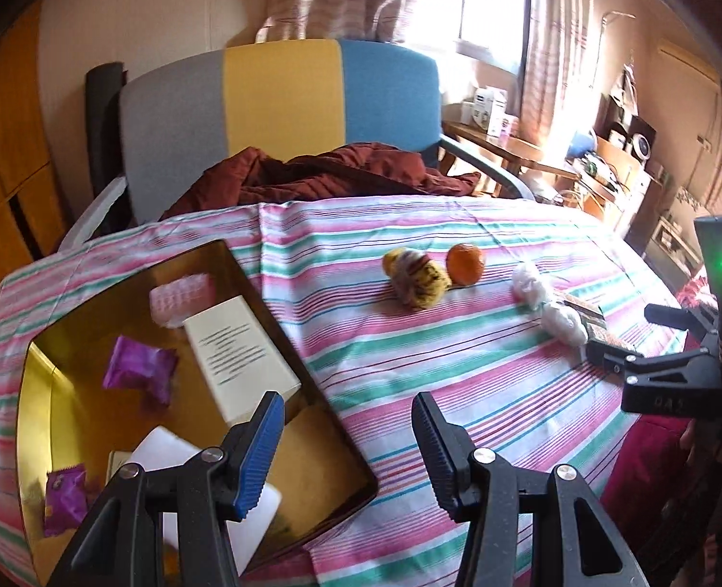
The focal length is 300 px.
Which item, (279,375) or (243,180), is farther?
(243,180)

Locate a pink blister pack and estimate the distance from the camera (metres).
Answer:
(183,293), 0.245 metres

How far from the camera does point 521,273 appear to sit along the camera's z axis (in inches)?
13.00

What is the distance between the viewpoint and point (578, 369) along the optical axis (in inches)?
10.06

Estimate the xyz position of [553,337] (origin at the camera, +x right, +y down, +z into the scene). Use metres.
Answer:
(0.224, 0.046, 0.289)

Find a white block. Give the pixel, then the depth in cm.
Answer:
[161, 452], 12.5 cm

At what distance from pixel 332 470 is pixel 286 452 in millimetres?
29

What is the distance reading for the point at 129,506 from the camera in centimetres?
4.1

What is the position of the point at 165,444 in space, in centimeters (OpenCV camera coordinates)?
(-11.6, 8.8, 13.0)

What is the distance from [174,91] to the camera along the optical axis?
0.625 m

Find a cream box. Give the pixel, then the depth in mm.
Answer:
(240,353), 179 mm

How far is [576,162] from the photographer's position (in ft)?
4.558

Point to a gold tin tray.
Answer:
(41, 406)

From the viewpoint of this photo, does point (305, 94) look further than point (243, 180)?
Yes

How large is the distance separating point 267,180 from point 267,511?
0.592 metres

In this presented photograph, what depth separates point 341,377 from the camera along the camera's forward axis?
23.1cm

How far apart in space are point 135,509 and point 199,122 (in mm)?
993

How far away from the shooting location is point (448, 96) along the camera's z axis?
1170 millimetres

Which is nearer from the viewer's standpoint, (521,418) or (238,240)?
(521,418)

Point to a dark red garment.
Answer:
[316,174]

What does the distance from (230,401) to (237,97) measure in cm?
92.2

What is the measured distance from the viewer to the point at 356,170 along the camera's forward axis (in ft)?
1.810
